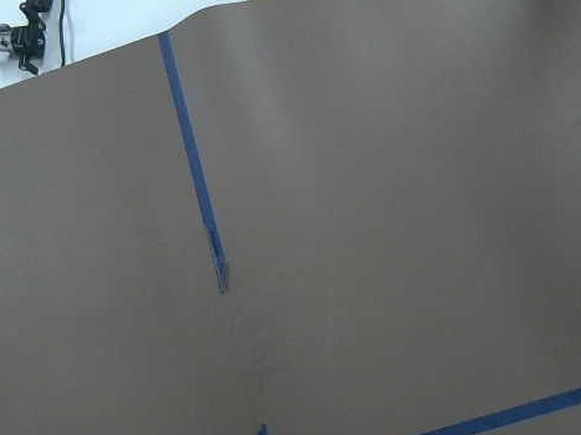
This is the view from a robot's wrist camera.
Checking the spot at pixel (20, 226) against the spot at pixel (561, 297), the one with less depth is the spot at pixel (561, 297).
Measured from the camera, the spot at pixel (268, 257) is 18.1 inches away.
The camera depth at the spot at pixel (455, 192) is 17.5 inches.
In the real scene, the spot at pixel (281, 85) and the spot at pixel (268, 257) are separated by 6.0 inches, point to point.
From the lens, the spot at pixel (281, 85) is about 19.8 inches away.
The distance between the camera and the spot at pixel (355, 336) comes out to 16.8 inches.
